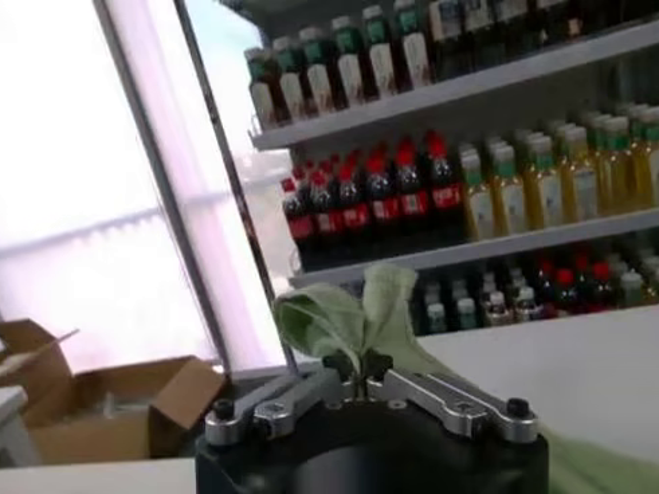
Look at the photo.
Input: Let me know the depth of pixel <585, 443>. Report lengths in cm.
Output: 33.6 centimetres
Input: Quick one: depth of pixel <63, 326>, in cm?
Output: 220.1 centimetres
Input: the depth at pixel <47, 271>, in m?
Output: 2.117 metres
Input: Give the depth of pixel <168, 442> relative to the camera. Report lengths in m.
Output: 1.689 metres
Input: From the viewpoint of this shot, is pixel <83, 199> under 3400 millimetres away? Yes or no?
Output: yes
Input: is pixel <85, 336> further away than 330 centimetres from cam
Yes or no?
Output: no
